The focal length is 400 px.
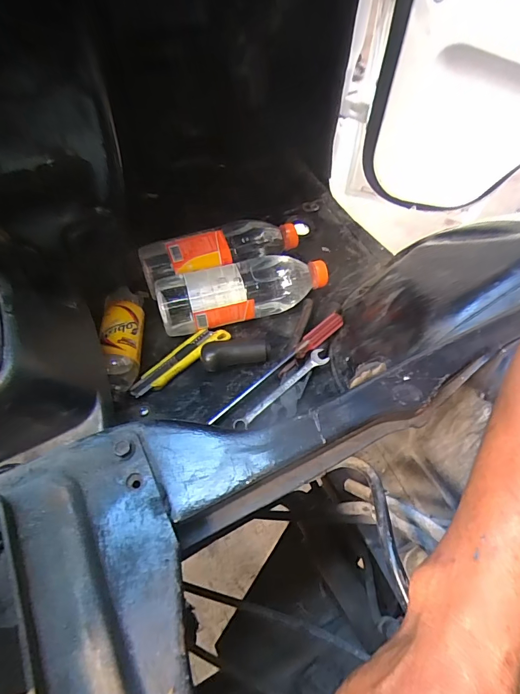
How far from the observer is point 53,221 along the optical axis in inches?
20.19

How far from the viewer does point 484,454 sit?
248 mm

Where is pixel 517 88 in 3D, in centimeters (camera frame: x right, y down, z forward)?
(38.5, -38.6, 60.2)

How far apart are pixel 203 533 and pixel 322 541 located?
11.15 inches

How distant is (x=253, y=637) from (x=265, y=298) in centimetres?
44.0

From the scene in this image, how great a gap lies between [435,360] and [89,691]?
0.284 m

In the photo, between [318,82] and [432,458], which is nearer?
[432,458]

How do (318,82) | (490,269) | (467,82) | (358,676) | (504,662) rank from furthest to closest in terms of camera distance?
(318,82), (467,82), (490,269), (358,676), (504,662)

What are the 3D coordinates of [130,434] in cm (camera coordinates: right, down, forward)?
(-8.6, 5.8, 26.8)

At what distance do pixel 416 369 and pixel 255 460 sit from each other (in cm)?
13.7

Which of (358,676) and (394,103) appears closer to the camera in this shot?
(358,676)

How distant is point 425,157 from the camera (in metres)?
0.731

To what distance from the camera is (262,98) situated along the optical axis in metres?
0.761

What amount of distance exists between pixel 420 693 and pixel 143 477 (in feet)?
0.590

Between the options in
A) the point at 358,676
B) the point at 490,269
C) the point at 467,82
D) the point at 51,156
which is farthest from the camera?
the point at 467,82

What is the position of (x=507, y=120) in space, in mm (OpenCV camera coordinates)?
(393, -359, 639)

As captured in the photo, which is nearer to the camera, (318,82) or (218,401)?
(218,401)

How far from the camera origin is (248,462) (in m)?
0.260

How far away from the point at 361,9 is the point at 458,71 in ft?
0.566

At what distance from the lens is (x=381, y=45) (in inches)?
27.66

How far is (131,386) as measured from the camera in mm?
523

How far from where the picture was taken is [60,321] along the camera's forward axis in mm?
424

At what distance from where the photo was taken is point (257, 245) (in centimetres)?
61.4
